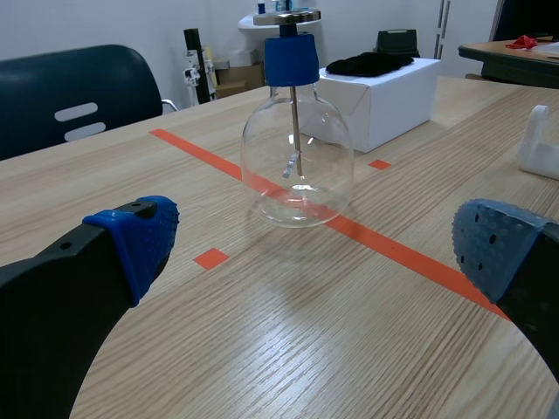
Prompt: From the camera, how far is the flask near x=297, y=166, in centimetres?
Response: 25.5 centimetres

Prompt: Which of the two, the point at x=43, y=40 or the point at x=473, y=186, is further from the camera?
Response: The point at x=43, y=40

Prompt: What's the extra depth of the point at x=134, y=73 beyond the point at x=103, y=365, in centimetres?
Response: 69.5 centimetres

